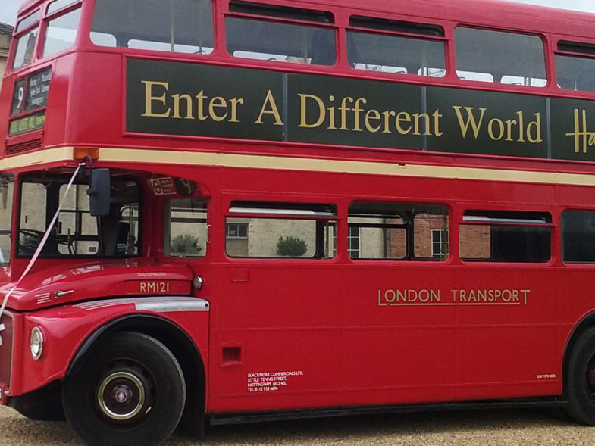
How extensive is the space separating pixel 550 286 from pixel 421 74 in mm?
2465

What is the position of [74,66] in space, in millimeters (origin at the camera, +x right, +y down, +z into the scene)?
(-1780, -1253, 7990)

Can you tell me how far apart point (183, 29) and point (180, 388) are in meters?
2.98

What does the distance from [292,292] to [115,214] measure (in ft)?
5.63

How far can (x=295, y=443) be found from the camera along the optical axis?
8.75 meters

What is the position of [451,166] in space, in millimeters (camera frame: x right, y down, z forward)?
(1444, -528, 9544)

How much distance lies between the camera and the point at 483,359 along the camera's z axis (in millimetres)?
9653

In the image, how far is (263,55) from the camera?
28.6 ft

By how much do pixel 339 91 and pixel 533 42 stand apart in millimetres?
2354

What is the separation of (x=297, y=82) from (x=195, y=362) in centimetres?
258

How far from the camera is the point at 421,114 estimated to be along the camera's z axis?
9.42m

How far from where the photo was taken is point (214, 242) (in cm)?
854

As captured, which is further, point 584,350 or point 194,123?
point 584,350

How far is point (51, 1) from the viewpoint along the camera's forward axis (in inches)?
340

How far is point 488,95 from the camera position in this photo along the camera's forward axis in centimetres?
976

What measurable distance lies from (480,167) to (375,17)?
176cm

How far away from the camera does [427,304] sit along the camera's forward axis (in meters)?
9.40

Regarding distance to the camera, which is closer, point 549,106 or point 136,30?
point 136,30

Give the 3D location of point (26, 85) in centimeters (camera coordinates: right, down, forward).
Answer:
(-235, -120, 867)

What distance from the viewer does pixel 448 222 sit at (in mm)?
9558
